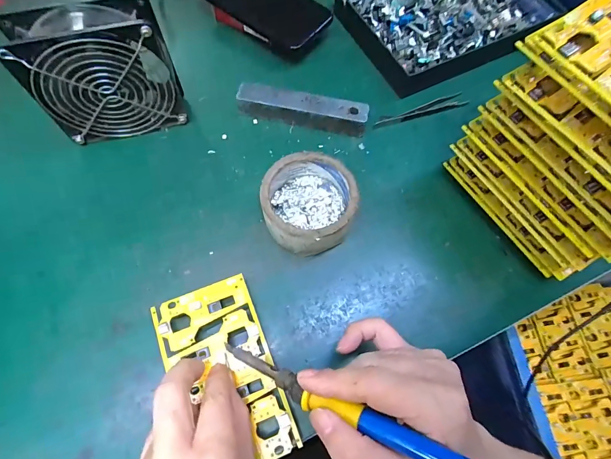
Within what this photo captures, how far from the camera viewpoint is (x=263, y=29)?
1.353ft

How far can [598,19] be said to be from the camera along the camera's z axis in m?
0.22

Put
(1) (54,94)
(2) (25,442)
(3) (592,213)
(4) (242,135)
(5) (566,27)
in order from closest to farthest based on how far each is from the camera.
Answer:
(5) (566,27) < (3) (592,213) < (2) (25,442) < (1) (54,94) < (4) (242,135)

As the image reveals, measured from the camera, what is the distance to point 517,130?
265 millimetres

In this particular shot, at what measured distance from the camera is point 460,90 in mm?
409

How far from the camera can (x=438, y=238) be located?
0.35m

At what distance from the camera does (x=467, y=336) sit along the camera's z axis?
311mm

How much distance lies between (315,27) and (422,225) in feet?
0.84

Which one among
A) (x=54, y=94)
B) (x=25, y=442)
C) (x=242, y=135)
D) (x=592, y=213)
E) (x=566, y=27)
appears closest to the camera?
(x=566, y=27)

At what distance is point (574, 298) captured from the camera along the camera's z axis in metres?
0.67

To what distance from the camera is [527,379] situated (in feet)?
1.75

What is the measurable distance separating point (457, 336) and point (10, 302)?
394mm

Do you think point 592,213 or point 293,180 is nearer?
point 592,213

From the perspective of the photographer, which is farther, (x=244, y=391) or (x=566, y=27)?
(x=244, y=391)

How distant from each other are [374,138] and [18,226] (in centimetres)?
36.9

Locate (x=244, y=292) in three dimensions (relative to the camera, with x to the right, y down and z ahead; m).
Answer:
(-0.051, 0.054, 0.305)

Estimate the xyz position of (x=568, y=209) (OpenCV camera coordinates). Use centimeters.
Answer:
(19.8, -1.5, 26.9)

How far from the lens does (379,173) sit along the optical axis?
14.88 inches

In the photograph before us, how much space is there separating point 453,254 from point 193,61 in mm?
366

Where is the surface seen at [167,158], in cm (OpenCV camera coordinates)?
(-14.4, -7.4, 37.3)

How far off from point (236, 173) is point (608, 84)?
0.30 m

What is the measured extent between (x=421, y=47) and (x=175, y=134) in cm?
29.7
